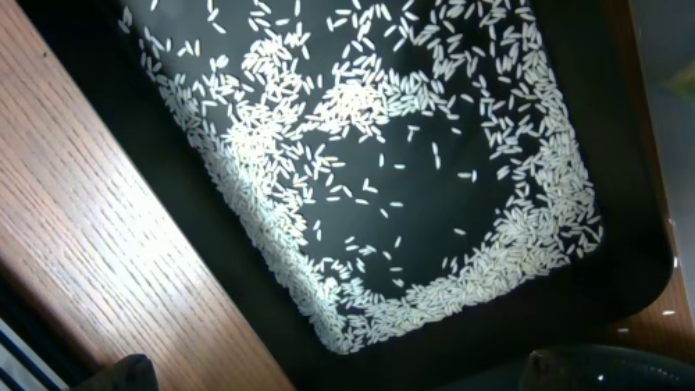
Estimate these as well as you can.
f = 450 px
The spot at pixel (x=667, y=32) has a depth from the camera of 20.1 centimeters.
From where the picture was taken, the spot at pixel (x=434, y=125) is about 21.4 centimeters away.
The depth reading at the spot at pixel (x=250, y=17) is 19.8 centimeters.
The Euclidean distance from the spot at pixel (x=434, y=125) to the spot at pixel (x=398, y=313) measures 10.7 centimeters.
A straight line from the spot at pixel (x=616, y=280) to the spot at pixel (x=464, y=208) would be 8.3 centimeters long.
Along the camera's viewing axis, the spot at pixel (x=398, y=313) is 25.2 centimeters out.
